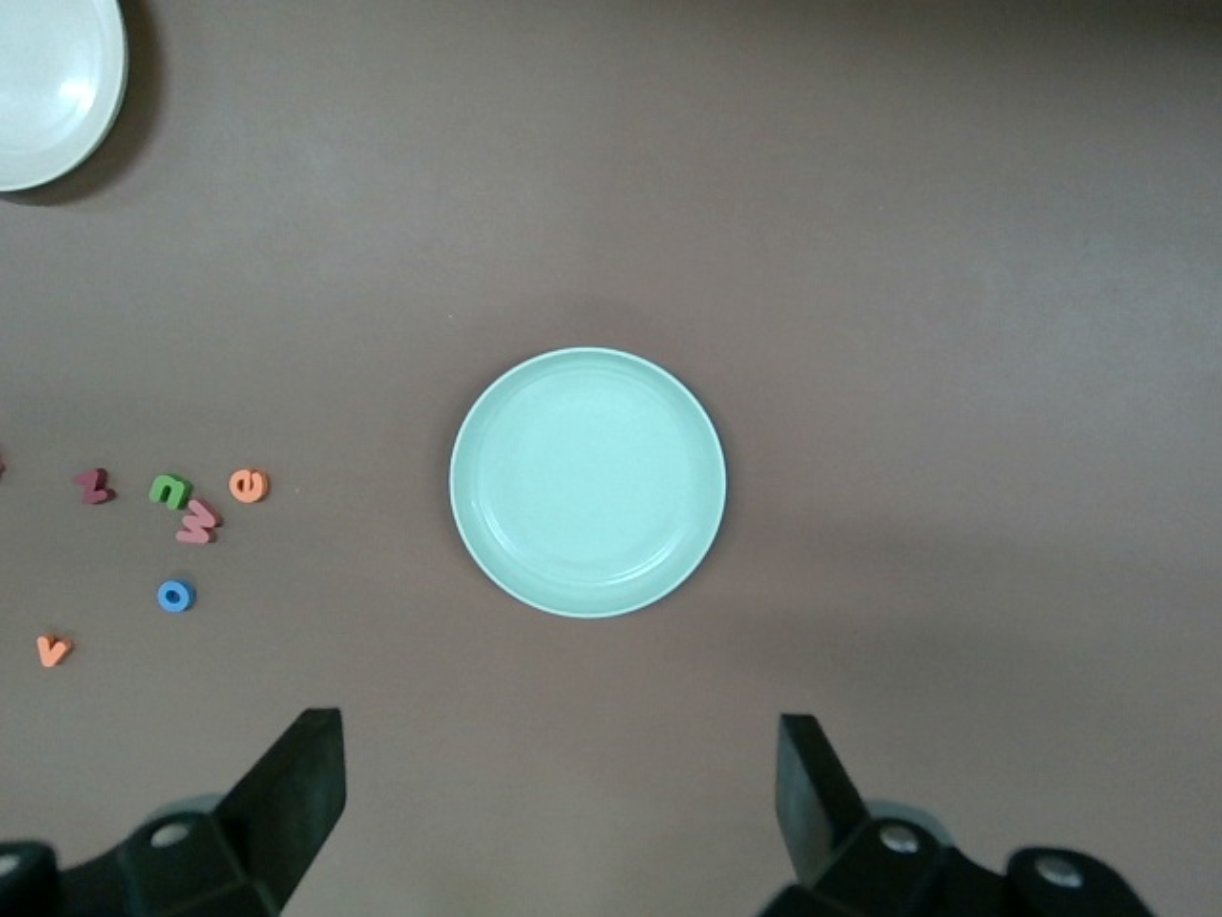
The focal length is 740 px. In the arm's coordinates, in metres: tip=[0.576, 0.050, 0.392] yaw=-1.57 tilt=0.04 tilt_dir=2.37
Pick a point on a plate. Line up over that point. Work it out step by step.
Plate: at (587, 467)
Where the gripper would land: (611, 465)
Error right in the image ~ -0.018 m
Error up in the image ~ -0.001 m
Image right, in the arm's axes = (cos(yaw), sin(yaw)) = (cos(-1.57), sin(-1.57)) = (0.001, -1.000)
Image up, in the arm's axes = (-sin(yaw), cos(yaw)) = (1.000, 0.001)
Move = error right * image right + error up * image up = -0.018 * (0.001, -1.000) + (-0.001) * (1.000, 0.001) = (-0.001, 0.018) m
New position = tip + move = (0.576, 0.050) + (-0.001, 0.018) = (0.575, 0.068) m
Distance to move = sqrt((-0.001)**2 + 0.018**2) = 0.018 m
Lined up to begin with (within 0.02 m)? 0.018 < 0.02, so yes
